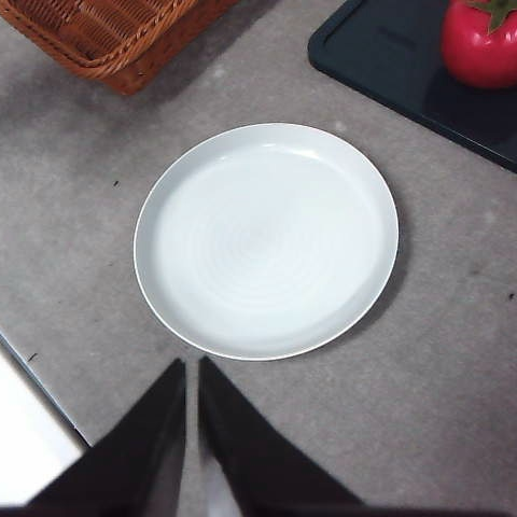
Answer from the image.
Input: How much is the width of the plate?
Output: 18.5 cm
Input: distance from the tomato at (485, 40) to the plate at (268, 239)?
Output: 19.0 cm
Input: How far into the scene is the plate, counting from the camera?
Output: 35.4 cm
